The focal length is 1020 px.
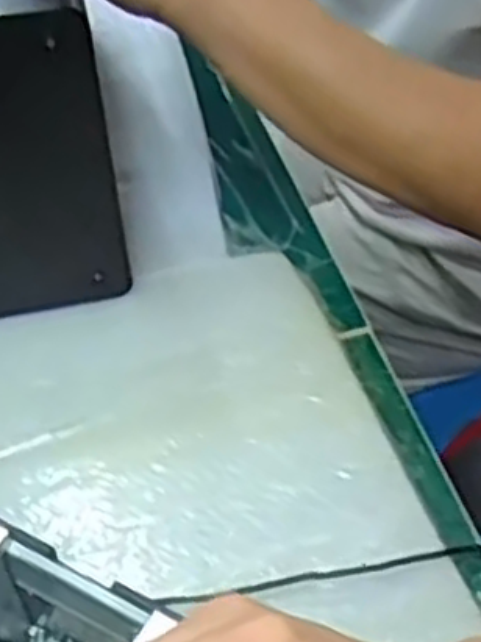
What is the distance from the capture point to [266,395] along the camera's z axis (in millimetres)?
573

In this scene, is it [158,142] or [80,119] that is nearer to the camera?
[80,119]

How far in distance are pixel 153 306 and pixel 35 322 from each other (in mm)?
71

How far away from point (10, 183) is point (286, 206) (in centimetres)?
19.5

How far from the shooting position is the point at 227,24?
0.569 metres

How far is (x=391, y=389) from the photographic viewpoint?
0.580m

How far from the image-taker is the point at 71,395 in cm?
58.8

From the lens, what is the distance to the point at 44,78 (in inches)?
20.69

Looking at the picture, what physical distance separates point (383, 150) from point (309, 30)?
77mm

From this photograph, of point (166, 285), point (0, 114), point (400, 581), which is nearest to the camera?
point (400, 581)

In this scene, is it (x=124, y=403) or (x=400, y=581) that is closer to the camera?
(x=400, y=581)

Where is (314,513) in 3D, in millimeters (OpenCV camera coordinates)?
(38, 98, 518)

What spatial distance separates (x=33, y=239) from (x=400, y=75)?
227 millimetres

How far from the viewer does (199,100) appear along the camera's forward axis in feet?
2.553

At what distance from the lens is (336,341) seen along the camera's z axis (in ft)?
1.977

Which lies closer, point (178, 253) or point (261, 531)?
point (261, 531)

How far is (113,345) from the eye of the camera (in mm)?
608

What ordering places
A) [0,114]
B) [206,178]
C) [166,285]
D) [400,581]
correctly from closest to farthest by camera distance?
[400,581], [0,114], [166,285], [206,178]

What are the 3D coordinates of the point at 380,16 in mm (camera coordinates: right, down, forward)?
(107, -231, 782)

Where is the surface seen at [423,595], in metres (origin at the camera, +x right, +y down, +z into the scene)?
(0.089, 0.133, 0.485)

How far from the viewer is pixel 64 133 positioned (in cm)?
55.6

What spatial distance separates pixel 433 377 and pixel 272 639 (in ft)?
2.419

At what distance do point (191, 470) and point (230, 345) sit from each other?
0.089 m
